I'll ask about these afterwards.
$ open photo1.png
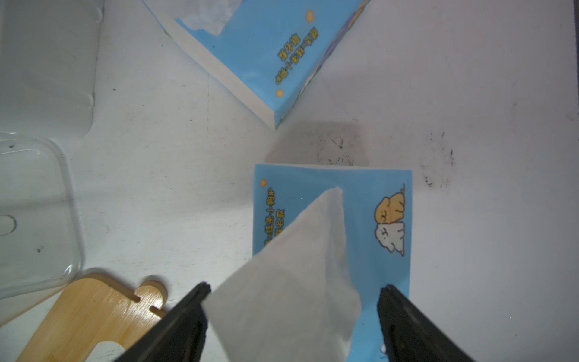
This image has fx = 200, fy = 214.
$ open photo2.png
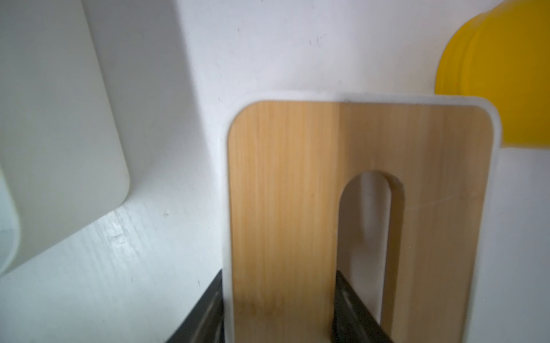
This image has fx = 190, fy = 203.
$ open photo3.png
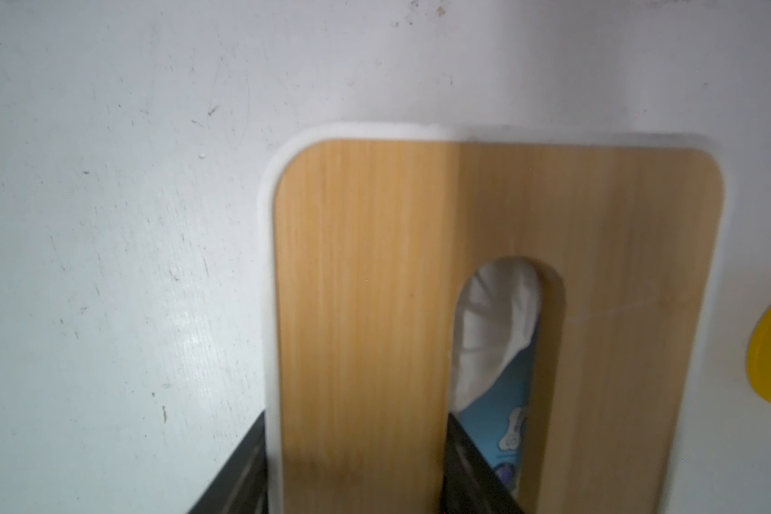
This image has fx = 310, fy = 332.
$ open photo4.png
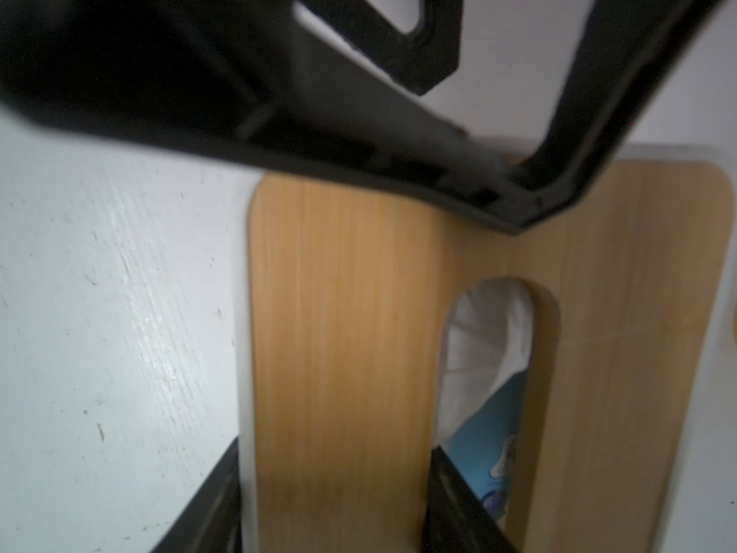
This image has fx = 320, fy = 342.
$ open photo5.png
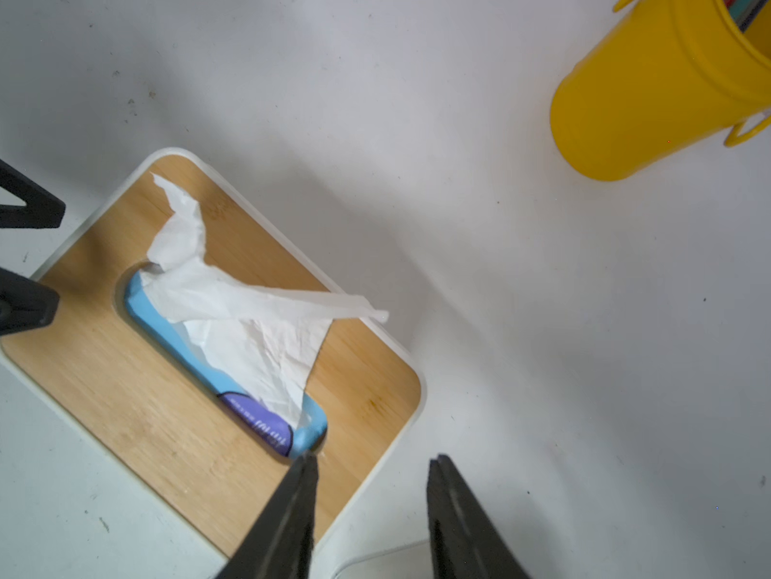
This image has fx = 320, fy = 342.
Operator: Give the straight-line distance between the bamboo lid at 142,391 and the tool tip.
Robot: 11.3 cm
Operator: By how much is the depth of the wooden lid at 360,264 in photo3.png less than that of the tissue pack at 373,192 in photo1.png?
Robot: 4.6 cm
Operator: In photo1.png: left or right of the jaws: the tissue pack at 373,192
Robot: Right
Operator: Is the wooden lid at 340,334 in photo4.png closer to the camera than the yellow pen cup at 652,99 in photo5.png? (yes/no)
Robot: Yes
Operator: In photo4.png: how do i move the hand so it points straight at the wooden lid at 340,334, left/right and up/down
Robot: 0.2 cm right, then 4.3 cm up
